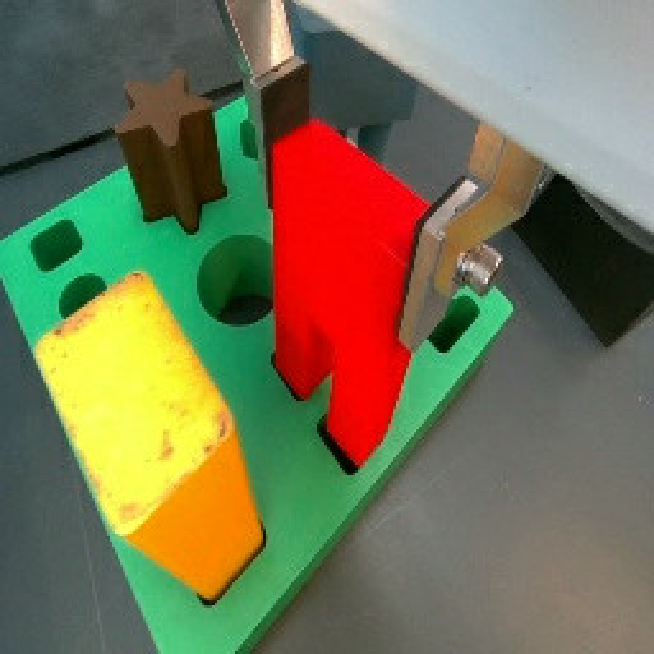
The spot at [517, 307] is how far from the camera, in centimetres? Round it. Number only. 31
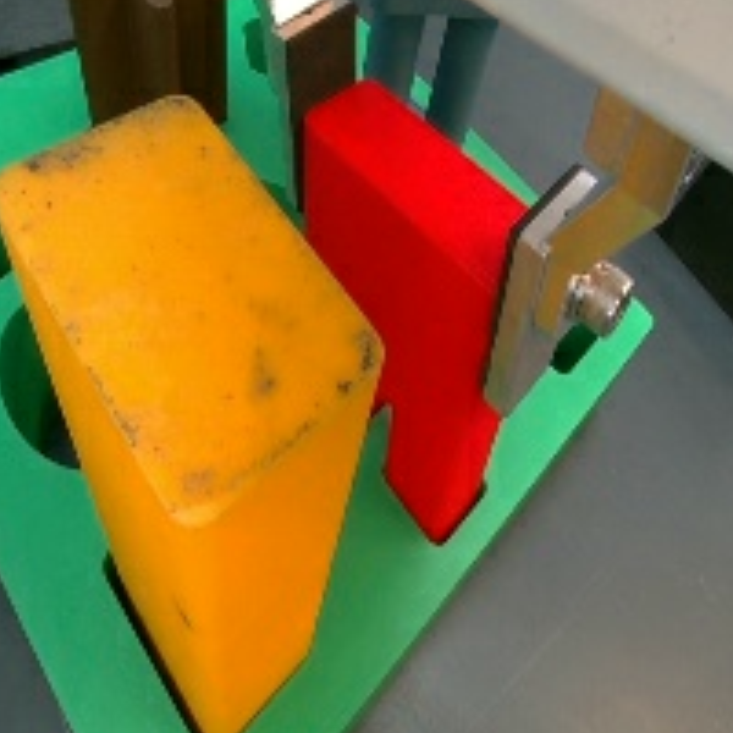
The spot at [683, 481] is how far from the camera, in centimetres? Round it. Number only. 27
